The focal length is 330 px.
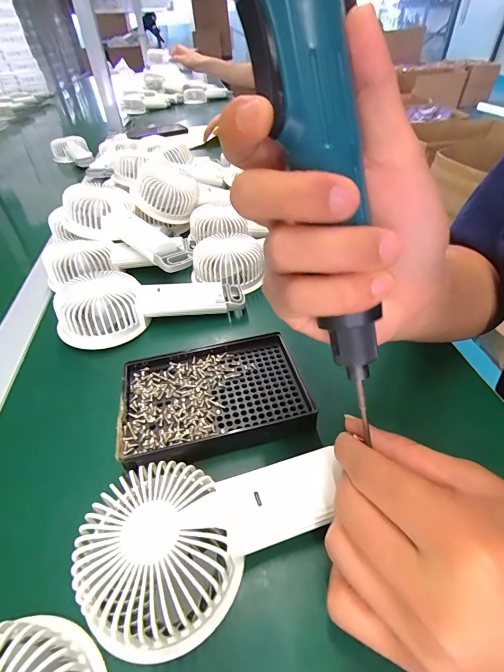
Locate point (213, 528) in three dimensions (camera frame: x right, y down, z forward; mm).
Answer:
(-20, 99, 171)

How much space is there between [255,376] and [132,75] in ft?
7.940

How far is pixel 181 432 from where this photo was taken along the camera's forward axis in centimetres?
23.5

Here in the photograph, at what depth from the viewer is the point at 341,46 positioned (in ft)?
0.443

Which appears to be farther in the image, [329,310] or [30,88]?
[30,88]

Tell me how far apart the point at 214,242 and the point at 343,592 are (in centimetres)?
34.0

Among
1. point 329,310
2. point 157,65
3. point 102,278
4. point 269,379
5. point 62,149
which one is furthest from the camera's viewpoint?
point 157,65

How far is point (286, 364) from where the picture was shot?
0.924ft

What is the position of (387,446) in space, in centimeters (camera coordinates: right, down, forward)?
(6.8, 5.5, 16.7)

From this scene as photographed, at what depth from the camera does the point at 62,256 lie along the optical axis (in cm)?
38.1

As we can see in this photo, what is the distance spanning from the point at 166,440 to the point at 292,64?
21.8cm

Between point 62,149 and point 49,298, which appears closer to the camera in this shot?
point 49,298

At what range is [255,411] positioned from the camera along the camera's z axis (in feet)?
0.816

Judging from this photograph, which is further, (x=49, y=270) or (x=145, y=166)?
(x=145, y=166)

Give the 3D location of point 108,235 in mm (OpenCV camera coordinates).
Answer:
(-169, -119, 392)

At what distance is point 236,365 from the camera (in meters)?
0.281

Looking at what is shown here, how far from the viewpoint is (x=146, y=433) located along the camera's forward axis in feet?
0.776

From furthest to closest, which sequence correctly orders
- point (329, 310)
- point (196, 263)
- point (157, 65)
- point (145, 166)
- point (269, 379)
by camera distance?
point (157, 65) > point (145, 166) > point (196, 263) > point (269, 379) > point (329, 310)

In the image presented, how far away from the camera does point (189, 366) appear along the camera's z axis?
11.06 inches

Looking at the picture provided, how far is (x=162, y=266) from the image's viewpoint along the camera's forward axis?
362 mm

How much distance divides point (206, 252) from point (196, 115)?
3.526 ft

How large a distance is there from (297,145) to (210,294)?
0.708 feet

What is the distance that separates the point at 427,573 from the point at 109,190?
458 mm
